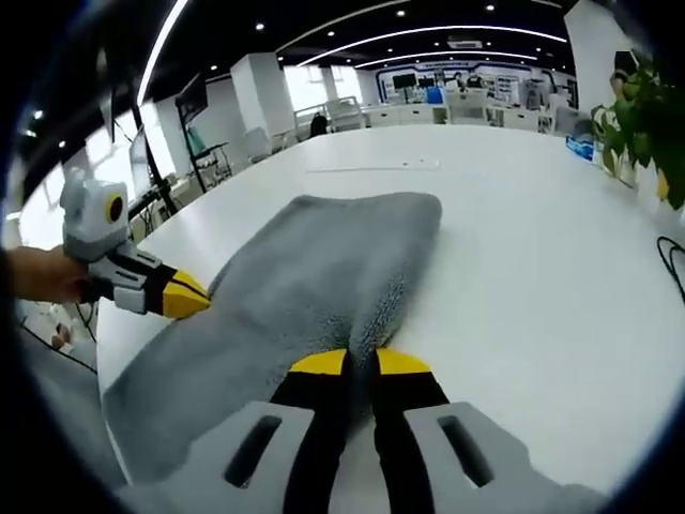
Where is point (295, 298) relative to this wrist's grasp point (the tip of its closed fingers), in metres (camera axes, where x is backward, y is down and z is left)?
(-0.027, -0.021, 0.052)

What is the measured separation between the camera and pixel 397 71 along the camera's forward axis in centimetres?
521.6

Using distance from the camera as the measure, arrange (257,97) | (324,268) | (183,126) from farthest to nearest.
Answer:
(257,97) > (183,126) > (324,268)

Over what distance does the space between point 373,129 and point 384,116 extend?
6.207 feet

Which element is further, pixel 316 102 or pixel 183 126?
pixel 316 102

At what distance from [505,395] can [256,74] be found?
4931 millimetres

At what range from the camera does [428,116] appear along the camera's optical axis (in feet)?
6.965

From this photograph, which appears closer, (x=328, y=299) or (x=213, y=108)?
(x=328, y=299)

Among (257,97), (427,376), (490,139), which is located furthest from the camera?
(257,97)

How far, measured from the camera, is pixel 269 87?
3376mm

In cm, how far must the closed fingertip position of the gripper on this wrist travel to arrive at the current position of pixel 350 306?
2.6

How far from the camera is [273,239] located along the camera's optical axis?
0.225 metres

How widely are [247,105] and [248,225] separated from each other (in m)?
4.631

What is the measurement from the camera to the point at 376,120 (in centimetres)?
248.2

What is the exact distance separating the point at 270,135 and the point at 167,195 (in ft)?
12.065

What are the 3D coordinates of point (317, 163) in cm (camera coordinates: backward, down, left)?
(-53.4, -21.6, 9.2)

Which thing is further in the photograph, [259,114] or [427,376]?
[259,114]

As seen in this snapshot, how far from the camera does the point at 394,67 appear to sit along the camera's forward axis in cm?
517.9

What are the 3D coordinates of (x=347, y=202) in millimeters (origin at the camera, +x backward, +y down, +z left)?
(-246, -51, 8)

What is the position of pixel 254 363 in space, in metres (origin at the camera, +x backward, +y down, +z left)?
(-0.121, 0.072, 0.063)

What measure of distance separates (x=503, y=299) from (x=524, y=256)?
0.183ft

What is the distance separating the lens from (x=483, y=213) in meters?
0.216

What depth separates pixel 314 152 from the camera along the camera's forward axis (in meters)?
0.681

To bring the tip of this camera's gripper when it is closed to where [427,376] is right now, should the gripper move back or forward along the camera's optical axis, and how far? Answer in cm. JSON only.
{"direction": "back", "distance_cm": 4.9}

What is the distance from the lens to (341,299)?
14.3 centimetres

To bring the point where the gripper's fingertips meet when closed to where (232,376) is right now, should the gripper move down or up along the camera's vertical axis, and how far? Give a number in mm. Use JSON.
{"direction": "down", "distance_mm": 26}

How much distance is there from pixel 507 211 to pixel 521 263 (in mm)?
88
